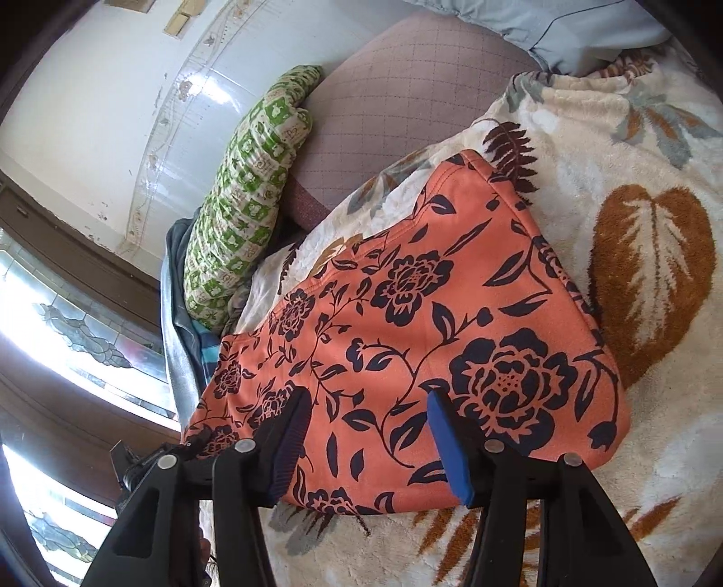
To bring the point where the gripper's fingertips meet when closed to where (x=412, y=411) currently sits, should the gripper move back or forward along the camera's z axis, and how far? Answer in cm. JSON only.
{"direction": "forward", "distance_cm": 3.2}

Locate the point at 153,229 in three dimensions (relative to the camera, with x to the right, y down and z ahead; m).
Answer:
(-0.913, -0.379, 0.884)

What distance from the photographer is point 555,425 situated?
3.72 inches

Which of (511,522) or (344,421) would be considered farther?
(344,421)

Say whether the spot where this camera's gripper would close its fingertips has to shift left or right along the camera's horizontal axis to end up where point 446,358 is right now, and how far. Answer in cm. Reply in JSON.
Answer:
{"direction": "right", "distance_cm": 4.7}

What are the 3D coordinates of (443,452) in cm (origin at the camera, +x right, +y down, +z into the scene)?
(2.8, 4.9, 9.0)

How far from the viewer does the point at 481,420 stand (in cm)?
12.2

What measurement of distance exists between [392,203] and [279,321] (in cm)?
22.0

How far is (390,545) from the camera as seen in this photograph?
0.145m

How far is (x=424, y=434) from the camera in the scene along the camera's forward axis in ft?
0.487

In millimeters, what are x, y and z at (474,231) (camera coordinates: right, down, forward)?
(78, -63, 184)

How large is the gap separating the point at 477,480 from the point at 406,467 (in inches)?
3.59

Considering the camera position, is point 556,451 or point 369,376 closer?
point 556,451

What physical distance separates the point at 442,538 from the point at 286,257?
49.5 cm

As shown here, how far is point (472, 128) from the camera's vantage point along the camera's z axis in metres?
0.257

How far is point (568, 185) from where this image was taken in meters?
0.166

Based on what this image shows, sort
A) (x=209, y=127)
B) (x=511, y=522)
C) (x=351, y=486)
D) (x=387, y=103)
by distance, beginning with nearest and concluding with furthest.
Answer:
(x=511, y=522) < (x=351, y=486) < (x=387, y=103) < (x=209, y=127)

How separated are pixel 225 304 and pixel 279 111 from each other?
41.5cm

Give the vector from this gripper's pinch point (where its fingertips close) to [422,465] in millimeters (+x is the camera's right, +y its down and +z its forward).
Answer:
(31, 48, 11)

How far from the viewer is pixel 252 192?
402mm

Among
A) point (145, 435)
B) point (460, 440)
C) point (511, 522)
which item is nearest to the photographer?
point (511, 522)

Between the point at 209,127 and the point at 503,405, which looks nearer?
the point at 503,405

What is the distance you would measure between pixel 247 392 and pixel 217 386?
0.086 meters

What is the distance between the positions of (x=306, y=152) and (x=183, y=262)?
41.7 cm

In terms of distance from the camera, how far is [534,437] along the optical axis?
0.323ft

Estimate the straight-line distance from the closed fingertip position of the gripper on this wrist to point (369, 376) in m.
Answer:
0.073

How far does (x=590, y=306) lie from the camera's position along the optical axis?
0.431 ft
